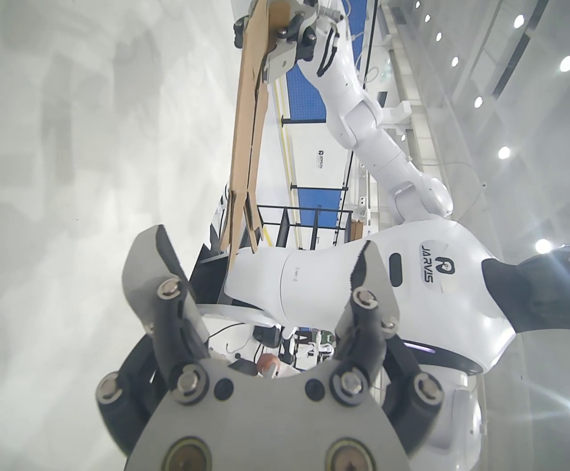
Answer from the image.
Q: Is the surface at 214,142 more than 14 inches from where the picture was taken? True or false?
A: True
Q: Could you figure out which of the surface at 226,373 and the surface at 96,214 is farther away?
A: The surface at 96,214
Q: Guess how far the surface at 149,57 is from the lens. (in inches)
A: 10.8 inches
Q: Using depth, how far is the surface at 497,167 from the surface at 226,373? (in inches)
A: 194.5 inches
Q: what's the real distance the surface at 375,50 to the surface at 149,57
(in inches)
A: 265.9 inches
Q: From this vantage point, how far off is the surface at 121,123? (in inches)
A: 9.9 inches
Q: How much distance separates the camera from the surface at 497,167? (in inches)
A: 125.0 inches
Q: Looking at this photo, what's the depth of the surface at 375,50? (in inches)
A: 189.3 inches
